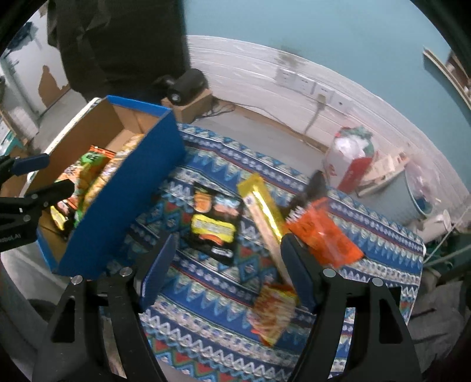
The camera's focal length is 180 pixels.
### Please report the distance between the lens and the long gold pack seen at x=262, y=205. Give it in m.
0.266 m

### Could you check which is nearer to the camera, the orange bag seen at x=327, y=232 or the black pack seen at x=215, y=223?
the orange bag

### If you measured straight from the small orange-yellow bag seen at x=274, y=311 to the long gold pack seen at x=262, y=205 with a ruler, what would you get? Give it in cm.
15.4 cm

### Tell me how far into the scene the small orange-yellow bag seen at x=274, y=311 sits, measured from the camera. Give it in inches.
7.5 in

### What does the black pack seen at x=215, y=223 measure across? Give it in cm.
7.2 cm

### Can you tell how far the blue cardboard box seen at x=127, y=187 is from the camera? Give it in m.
0.234 m

